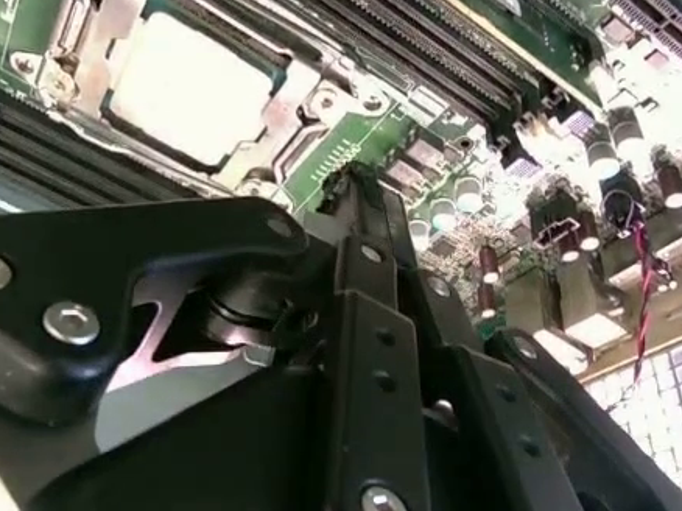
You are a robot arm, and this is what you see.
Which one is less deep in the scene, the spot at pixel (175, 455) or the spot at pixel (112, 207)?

the spot at pixel (175, 455)

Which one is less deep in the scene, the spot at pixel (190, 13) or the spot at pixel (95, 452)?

the spot at pixel (95, 452)

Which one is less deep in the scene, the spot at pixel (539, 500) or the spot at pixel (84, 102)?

the spot at pixel (539, 500)

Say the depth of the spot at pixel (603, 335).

21.3 centimetres

